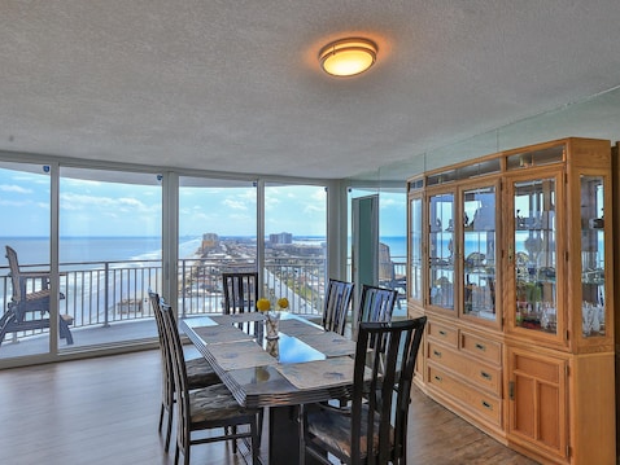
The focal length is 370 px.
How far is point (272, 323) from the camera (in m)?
2.723
